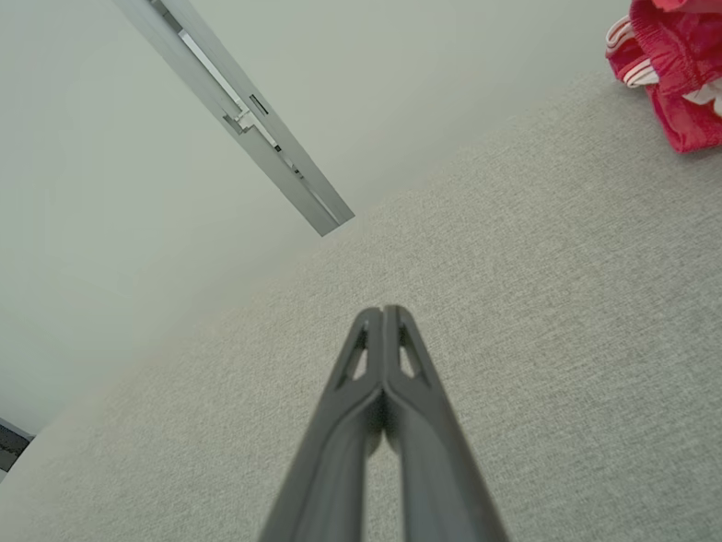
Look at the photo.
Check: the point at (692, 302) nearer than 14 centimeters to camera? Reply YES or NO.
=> NO
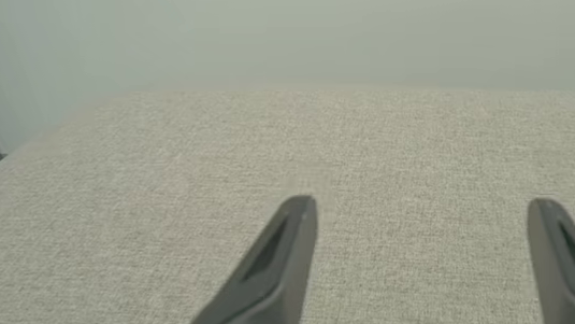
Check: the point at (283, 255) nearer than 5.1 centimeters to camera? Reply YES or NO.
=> NO
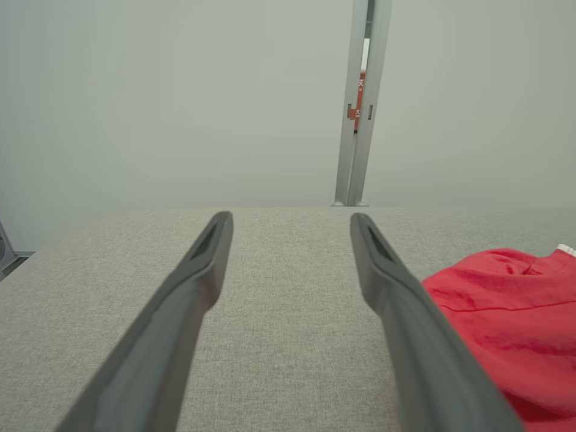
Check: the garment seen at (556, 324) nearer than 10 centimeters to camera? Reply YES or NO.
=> NO
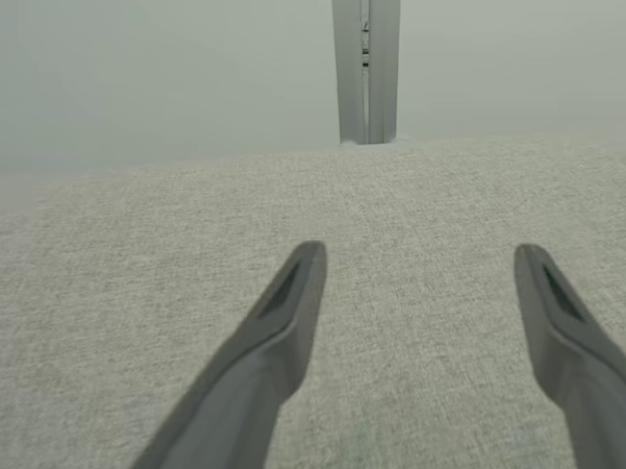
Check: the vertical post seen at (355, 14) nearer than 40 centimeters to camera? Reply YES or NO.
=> NO
